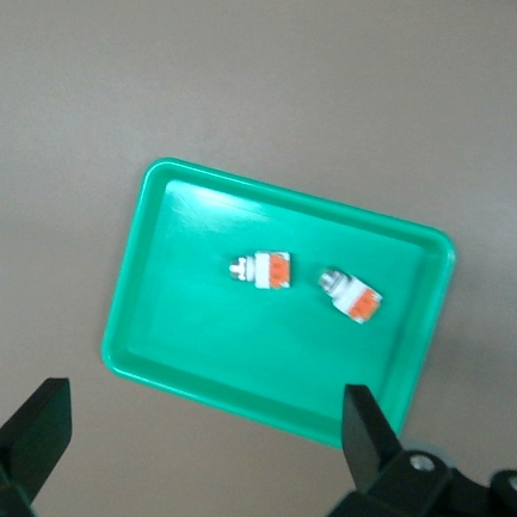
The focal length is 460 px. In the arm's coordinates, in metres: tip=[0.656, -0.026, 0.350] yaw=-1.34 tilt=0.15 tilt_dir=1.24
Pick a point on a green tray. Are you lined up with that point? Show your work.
Green tray: pixel (197, 326)
Spot straight below the gripper: (268, 287)
Gap right in the image ≈ -0.082 m
Gap up in the image ≈ -0.044 m
Image right, in the arm's axes = (cos(yaw), sin(yaw)) = (cos(-1.34), sin(-1.34)) = (0.229, -0.973)
Image up, in the arm's axes = (-sin(yaw), cos(yaw)) = (0.973, 0.229)
Move = gap right × image right + gap up × image up = -0.082 × (0.229, -0.973) + (-0.044) × (0.973, 0.229) = (-0.062, 0.070) m
Target = tip + move = (0.656, -0.026) + (-0.062, 0.070) = (0.594, 0.044) m
Distance to move = √((-0.062)² + 0.070²) = 0.094 m
Lined up (within 0.02 m)? 0.094 ≥ 0.02, so no
